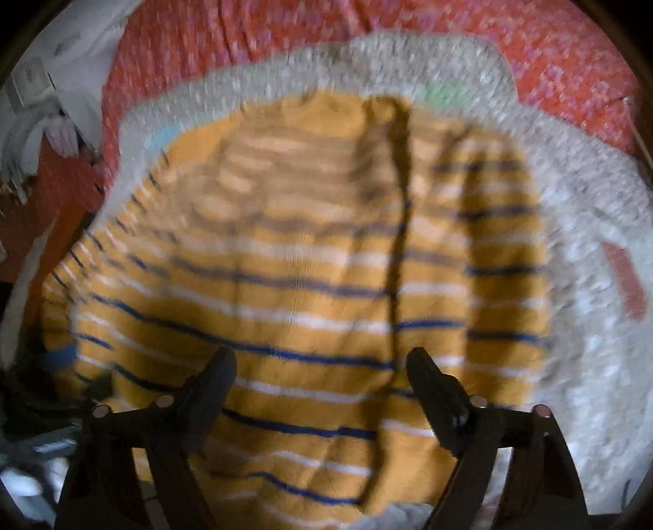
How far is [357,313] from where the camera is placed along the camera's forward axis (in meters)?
0.125

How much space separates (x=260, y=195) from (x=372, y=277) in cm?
8.9

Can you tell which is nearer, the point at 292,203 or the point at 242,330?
the point at 242,330

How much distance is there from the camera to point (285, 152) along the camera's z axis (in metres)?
0.214

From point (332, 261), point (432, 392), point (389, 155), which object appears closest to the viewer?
point (432, 392)

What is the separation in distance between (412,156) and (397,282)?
96 mm

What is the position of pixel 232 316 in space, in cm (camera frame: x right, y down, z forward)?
(-4.9, 1.9, 12.6)

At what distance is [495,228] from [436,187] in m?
0.047

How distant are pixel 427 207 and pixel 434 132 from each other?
0.258 ft

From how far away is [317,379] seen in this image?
0.376 ft

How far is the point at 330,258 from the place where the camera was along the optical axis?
13.4cm

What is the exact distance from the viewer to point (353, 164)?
0.602 feet

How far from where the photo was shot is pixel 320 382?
114 millimetres

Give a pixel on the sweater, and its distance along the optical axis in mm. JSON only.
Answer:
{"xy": [306, 285], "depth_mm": 128}

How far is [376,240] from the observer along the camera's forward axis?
13.8 centimetres

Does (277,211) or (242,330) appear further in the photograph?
(277,211)

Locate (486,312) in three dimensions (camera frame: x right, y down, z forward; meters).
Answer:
(0.087, 0.017, 0.115)

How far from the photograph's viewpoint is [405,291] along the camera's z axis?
0.408ft
